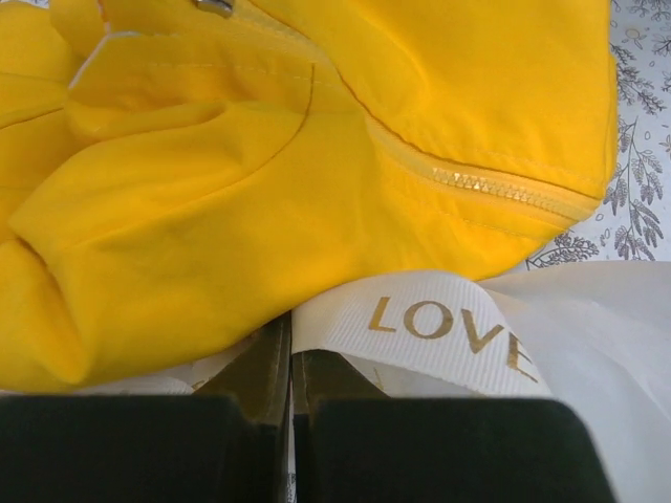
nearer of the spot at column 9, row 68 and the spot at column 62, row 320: The spot at column 62, row 320
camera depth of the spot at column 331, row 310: 10.5cm
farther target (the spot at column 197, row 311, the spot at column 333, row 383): The spot at column 197, row 311
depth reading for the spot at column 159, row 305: 10.1cm
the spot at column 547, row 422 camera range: 3.4cm
